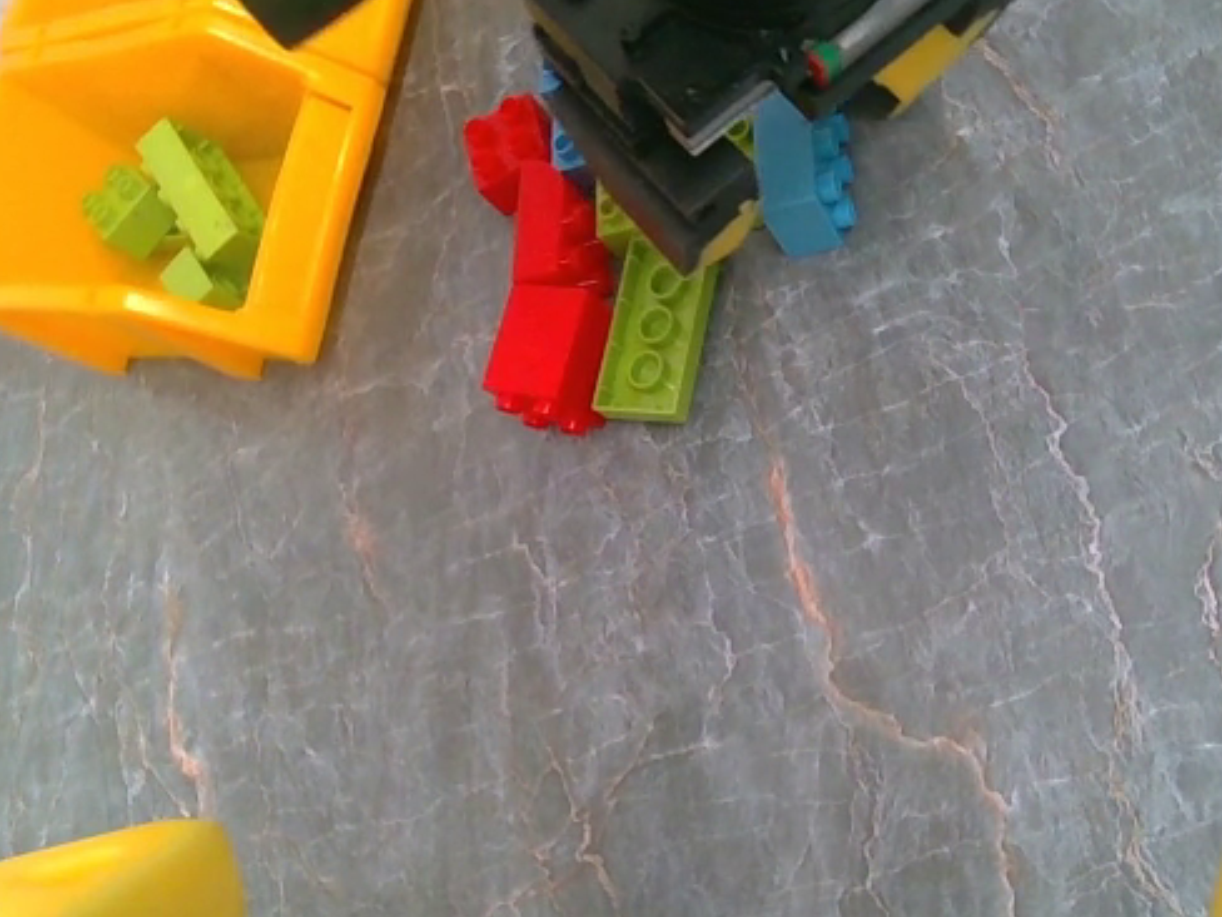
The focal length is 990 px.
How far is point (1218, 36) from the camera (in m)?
0.292
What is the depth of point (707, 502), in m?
0.320
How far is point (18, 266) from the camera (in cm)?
43.0
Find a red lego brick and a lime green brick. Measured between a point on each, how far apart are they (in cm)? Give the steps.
Red lego brick: pixel (549, 349), depth ≈ 32.2 cm
Lime green brick: pixel (659, 319), depth ≈ 33.2 cm
Difference across the image ≈ 3.7 cm
Depth difference = 33.2 − 32.2 = 1.0 cm
Total distance = √(difference across the image² + depth difference²) = √(3.7² + 1.0²) = 3.8 cm
